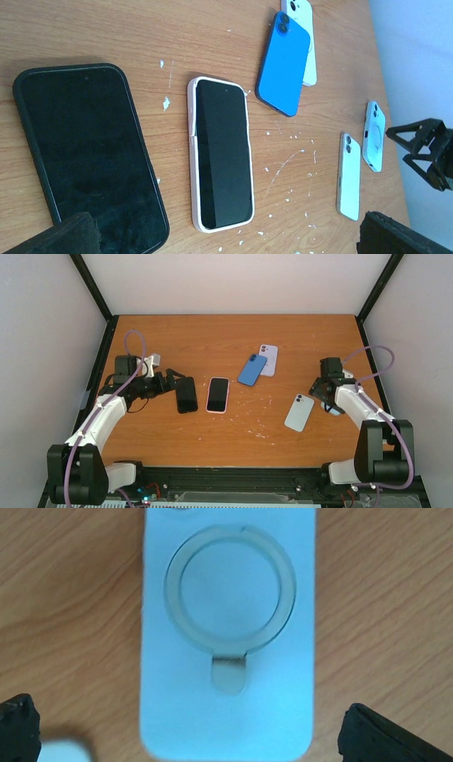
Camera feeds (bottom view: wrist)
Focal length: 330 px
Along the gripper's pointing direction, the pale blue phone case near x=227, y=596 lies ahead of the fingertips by 6 cm.
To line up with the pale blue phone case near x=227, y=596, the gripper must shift right.
